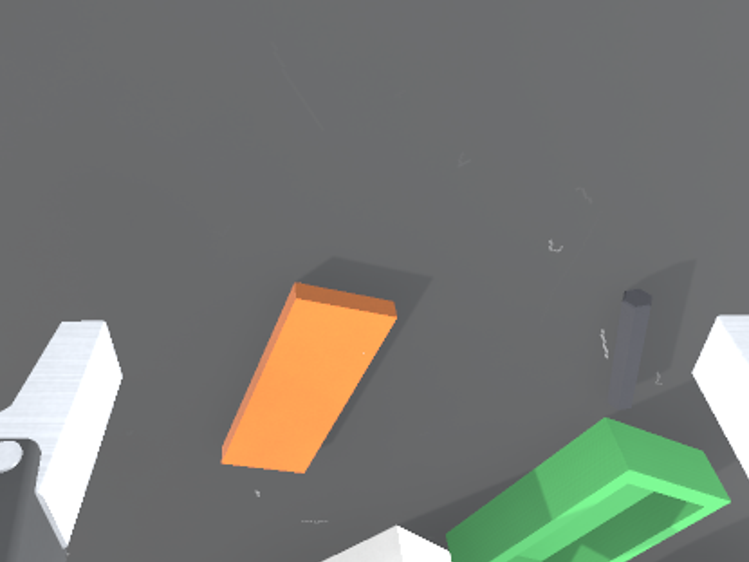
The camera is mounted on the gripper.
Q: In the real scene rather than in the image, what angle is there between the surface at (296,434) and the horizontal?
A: 0 deg
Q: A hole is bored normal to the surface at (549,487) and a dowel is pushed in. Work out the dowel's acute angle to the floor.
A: 0 deg
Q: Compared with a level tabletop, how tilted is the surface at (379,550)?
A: 90 deg
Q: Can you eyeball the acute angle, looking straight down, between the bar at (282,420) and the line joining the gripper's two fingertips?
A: 69 deg
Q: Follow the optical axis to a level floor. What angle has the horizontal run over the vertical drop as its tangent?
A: 45 deg
